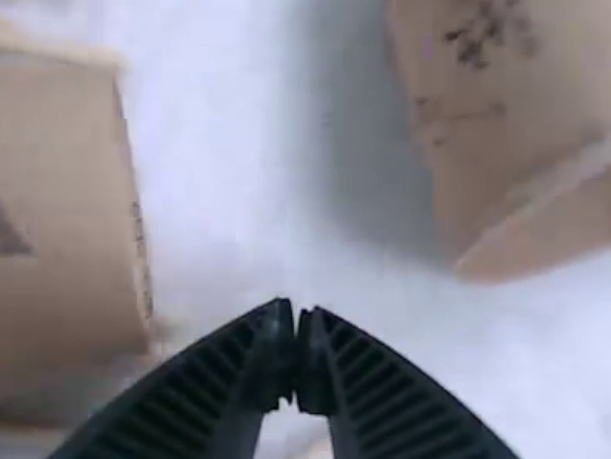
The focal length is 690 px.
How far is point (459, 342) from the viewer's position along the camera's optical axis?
0.515 feet

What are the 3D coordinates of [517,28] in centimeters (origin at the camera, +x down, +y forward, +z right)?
(-3.0, 10.1, 3.1)

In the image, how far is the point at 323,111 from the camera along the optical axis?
16.4 centimetres

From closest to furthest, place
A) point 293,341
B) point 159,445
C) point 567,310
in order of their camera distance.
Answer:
point 159,445 → point 293,341 → point 567,310

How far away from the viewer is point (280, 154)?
0.163 m

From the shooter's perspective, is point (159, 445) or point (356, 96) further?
point (356, 96)

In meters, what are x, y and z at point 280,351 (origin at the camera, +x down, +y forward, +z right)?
(0.022, 0.124, -0.004)

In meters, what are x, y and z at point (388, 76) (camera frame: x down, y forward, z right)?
(-0.037, 0.166, 0.020)

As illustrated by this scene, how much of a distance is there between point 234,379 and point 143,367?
0.052 m

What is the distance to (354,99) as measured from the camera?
165mm

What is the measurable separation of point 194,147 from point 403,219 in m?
0.052

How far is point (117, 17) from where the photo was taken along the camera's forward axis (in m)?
0.167

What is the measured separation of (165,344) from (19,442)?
0.120 feet

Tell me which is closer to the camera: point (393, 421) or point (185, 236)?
point (393, 421)

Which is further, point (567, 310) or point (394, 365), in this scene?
point (567, 310)

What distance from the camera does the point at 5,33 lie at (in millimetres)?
166

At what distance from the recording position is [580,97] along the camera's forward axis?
0.093m

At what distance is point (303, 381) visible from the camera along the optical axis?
0.398ft

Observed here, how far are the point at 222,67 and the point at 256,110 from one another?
1.3cm

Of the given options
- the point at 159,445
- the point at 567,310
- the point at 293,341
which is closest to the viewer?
the point at 159,445

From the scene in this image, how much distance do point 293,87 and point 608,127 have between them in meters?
0.089

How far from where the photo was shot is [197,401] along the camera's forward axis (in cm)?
10.4

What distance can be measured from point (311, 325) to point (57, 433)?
0.216 feet
